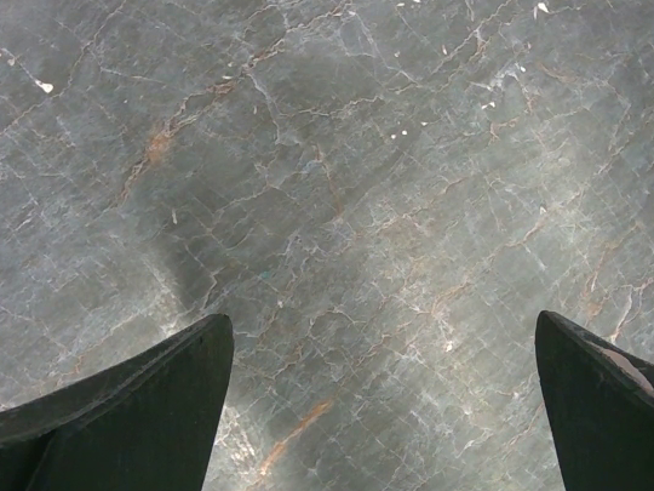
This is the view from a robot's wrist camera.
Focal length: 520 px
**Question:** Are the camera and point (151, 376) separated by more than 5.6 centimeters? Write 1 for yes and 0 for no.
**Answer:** 1

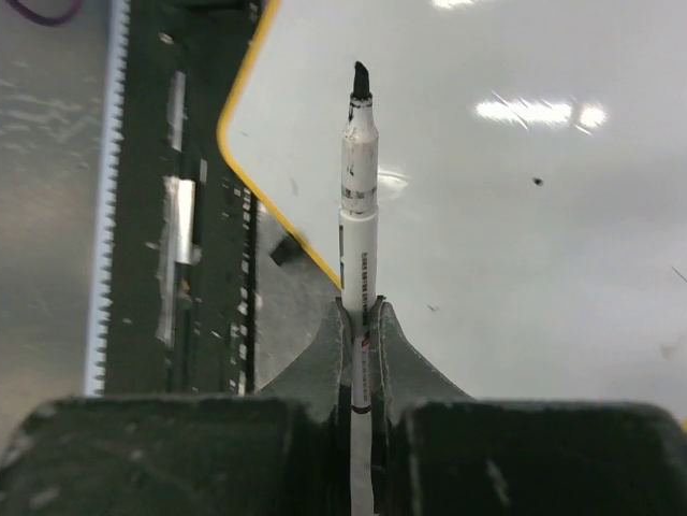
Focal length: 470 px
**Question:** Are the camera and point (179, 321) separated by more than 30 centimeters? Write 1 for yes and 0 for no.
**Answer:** 1

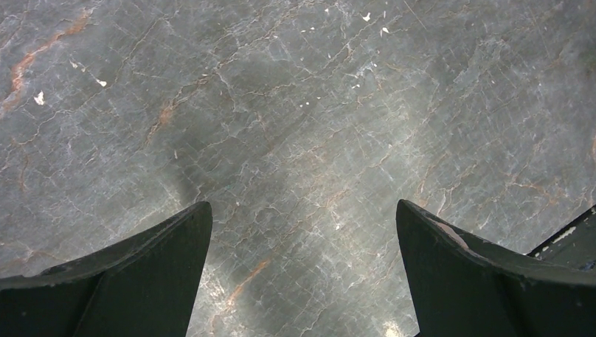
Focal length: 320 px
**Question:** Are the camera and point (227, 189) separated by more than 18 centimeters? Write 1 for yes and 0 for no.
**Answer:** 1

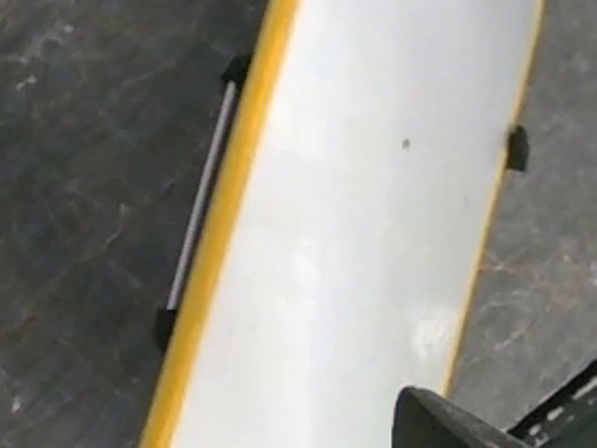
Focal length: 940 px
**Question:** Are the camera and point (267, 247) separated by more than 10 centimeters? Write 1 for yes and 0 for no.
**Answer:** 1

